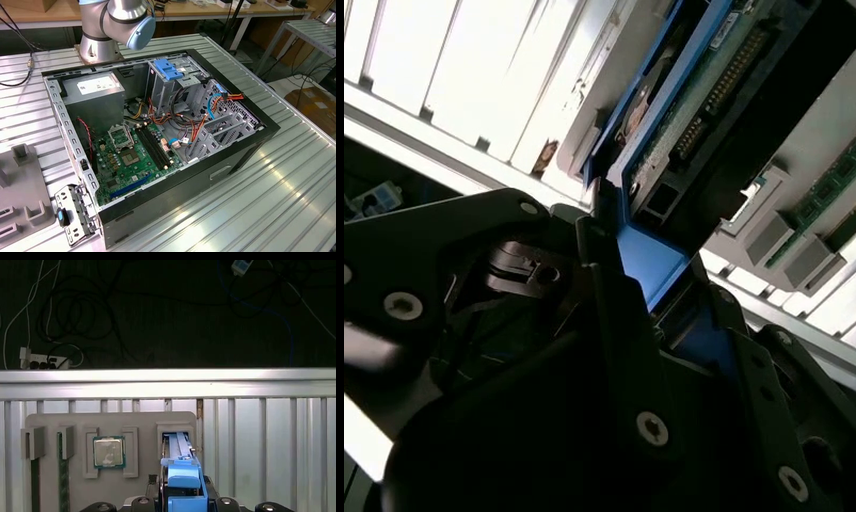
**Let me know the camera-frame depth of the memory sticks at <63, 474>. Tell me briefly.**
It's 26.5 cm away.

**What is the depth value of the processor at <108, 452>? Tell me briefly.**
Depth: 26.9 cm.

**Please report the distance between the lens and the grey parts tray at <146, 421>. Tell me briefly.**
Depth: 28.5 cm.

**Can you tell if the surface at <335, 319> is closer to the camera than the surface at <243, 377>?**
no

